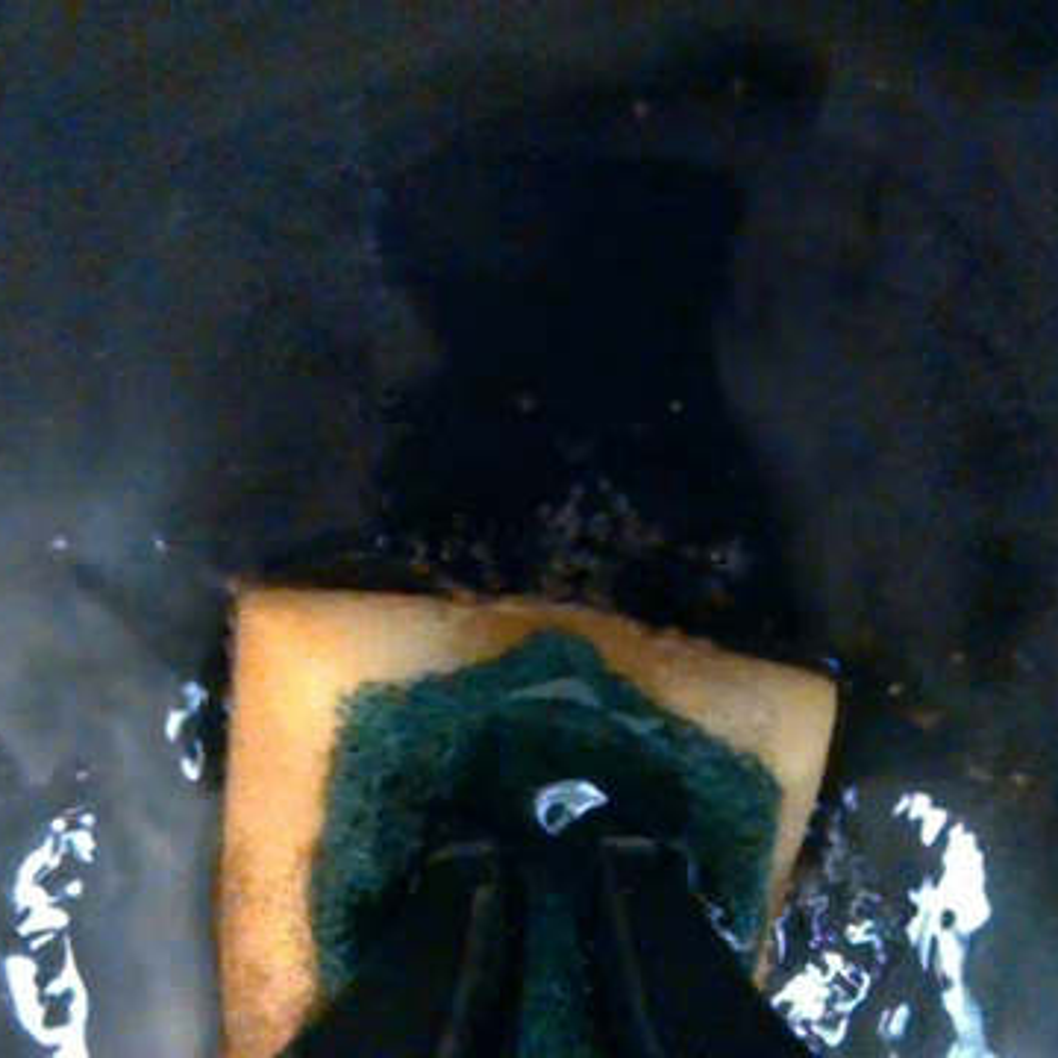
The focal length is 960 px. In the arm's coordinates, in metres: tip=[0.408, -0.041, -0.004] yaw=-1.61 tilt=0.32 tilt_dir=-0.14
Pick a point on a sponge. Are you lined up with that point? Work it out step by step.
Sponge: at (298, 794)
Where the gripper would land: (545, 868)
Gap right in the image ≈ -0.022 m
Gap up in the image ≈ 0.011 m
Image right, in the arm's axes = (cos(yaw), sin(yaw)) = (cos(-1.61), sin(-1.61)) = (-0.039, -0.999)
Image up, in the arm's axes = (-sin(yaw), cos(yaw)) = (0.999, -0.039)
Move = gap right × image right + gap up × image up = -0.022 × (-0.039, -0.999) + 0.011 × (0.999, -0.039) = (0.012, 0.022) m
Target = tip + move = (0.408, -0.041) + (0.012, 0.022) = (0.420, -0.019) m
Length of the move = √(0.012² + 0.022²) = 0.025 m
Lined up (within 0.02 m)? 0.025 ≥ 0.02, so no
